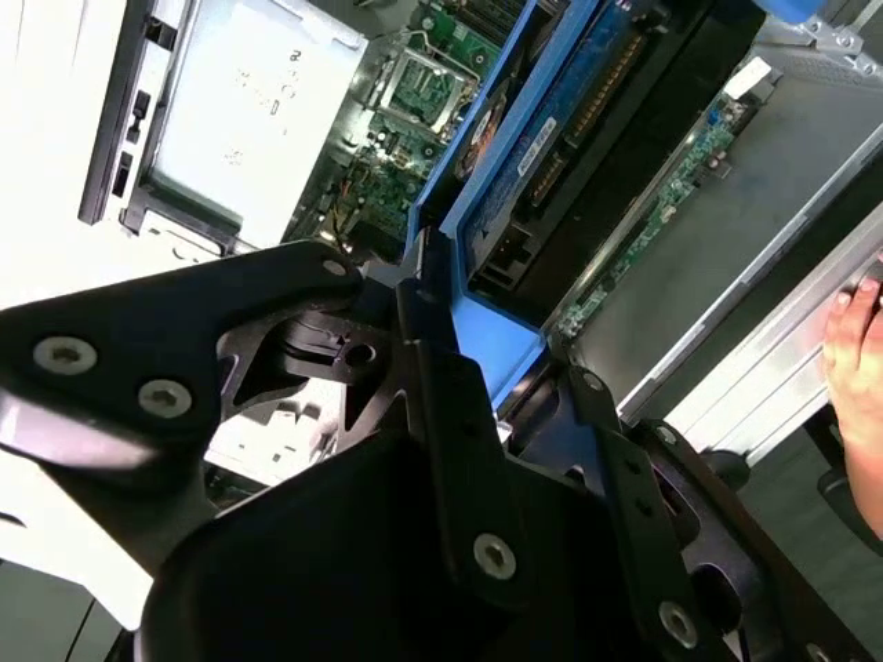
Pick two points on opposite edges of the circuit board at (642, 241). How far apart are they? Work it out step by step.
Real span ~ 22.1 cm
Endpoints: (574, 337), (740, 106)
Apparent span = sqrt((740 - 574)**2 + (337 - 106)**2) = 284 px
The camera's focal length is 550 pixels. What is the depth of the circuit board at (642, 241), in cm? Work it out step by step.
Distance from the camera = focal length * real span / apparent span = 550 * 22.1 / 284 = 42.8 cm
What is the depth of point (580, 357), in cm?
47.4
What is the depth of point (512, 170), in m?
0.14
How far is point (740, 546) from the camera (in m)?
0.10
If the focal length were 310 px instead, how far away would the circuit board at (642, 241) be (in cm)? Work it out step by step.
Distance from the camera = focal length * real span / apparent span = 310 * 22.1 / 284 = 24.1 cm
